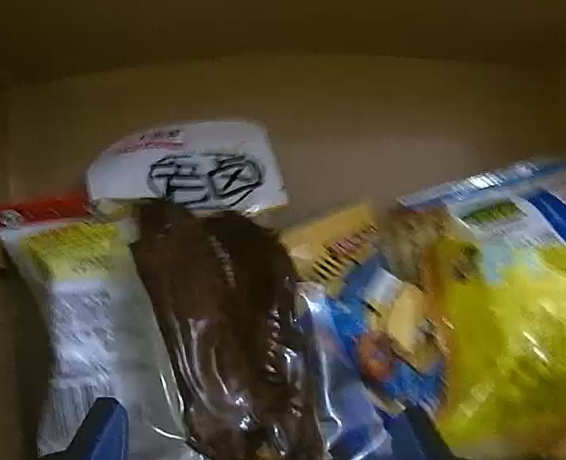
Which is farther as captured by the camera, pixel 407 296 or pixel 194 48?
pixel 194 48

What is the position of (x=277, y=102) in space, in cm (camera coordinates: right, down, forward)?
(-0.2, -5.4, 20.3)

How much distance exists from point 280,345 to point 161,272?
0.04 metres

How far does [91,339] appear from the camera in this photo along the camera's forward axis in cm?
13.4

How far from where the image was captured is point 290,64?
208 mm

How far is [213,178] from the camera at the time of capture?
16.7 cm

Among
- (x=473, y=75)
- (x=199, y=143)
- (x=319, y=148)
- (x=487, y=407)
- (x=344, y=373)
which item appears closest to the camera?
(x=487, y=407)

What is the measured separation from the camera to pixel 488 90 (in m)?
0.23

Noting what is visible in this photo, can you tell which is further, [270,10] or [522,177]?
[522,177]

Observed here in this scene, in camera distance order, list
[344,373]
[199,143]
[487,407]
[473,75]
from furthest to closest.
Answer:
1. [473,75]
2. [199,143]
3. [344,373]
4. [487,407]

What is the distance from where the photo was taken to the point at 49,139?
0.587 ft

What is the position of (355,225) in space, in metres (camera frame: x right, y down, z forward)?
(0.028, -0.002, 0.189)

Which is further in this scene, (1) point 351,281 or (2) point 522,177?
(2) point 522,177

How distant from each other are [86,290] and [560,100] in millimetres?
247

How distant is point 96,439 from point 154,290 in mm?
57

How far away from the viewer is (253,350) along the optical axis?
14.0cm

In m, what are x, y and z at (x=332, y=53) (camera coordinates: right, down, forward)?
(0.023, -0.081, 0.213)

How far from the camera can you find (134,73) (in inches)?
7.53

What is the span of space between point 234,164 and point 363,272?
0.06m

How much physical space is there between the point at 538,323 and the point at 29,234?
164 mm

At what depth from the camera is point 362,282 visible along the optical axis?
16.3 centimetres

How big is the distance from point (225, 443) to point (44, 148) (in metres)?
0.13

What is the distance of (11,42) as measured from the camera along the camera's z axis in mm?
148
